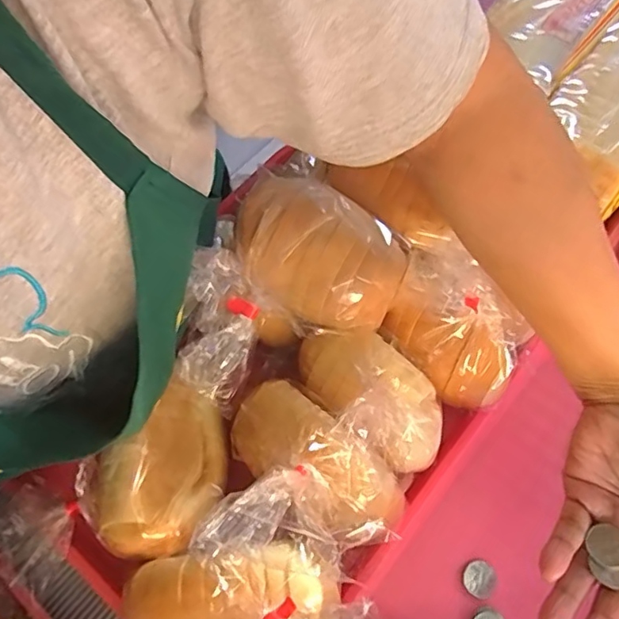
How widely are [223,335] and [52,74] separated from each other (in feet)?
0.770

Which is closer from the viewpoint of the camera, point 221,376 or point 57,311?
point 57,311

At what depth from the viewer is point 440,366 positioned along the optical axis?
0.394 metres

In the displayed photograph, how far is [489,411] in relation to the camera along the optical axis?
1.411 ft

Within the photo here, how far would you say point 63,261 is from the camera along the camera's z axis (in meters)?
0.229

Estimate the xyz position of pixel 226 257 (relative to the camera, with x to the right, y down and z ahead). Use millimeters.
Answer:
(-52, -33, 354)

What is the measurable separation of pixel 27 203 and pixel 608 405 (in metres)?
0.323

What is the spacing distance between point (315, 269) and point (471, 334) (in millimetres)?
122

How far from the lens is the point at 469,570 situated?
1.312 ft

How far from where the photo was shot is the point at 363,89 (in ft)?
0.773

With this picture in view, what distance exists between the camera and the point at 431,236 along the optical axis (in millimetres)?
392

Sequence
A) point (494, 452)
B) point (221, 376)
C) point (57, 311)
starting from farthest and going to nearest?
point (494, 452)
point (221, 376)
point (57, 311)

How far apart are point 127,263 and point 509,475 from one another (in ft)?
1.084

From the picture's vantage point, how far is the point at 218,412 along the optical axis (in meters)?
0.413

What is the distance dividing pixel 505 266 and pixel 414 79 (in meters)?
0.129

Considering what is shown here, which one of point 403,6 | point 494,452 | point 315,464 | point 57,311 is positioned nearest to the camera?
point 403,6

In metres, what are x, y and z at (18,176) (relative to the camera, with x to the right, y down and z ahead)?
(-0.100, -0.046, 0.196)

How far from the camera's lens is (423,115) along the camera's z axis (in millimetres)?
256

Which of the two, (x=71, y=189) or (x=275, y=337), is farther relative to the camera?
(x=275, y=337)

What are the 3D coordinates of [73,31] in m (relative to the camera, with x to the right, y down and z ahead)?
(-0.075, -0.089, 0.181)

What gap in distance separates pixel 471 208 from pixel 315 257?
0.102 meters

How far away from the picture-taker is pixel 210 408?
1.357 feet

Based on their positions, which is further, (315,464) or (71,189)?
(315,464)
